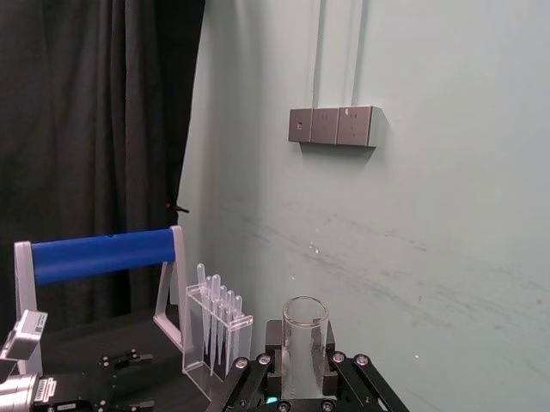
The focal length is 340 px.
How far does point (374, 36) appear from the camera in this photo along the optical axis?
28.82 inches

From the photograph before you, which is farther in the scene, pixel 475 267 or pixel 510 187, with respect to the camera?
pixel 475 267

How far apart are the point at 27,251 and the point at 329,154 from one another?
2.154ft

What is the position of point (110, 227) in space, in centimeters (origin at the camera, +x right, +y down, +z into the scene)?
(-53.8, 5.3, 108.0)

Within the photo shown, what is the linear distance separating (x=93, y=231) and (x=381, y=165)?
92.7 centimetres

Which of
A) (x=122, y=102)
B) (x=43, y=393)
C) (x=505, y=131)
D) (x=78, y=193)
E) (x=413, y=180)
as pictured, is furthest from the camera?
(x=78, y=193)

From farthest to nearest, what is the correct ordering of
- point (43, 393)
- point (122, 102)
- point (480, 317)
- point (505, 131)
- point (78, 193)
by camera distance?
point (78, 193)
point (122, 102)
point (480, 317)
point (505, 131)
point (43, 393)

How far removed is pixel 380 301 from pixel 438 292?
143 millimetres

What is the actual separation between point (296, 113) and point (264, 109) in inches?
7.40

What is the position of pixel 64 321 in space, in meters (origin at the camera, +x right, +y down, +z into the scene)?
(-0.733, 0.379, 1.152)

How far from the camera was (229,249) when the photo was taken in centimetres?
126.5

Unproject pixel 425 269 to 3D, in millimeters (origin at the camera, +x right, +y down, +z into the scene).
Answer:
(299, 119, 683)

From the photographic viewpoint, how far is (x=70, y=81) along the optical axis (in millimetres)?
1050

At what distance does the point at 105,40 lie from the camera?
0.97 m

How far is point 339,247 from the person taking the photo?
0.85 m

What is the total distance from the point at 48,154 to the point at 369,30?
1.02 meters

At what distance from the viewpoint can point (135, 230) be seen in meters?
0.98

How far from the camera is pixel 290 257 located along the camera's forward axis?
1.00 meters

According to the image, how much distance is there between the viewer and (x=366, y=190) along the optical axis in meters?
0.78

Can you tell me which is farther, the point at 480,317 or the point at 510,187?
the point at 480,317

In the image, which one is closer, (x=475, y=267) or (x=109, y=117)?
(x=475, y=267)

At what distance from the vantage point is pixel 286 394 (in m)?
0.14

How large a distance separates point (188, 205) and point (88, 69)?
2.154ft
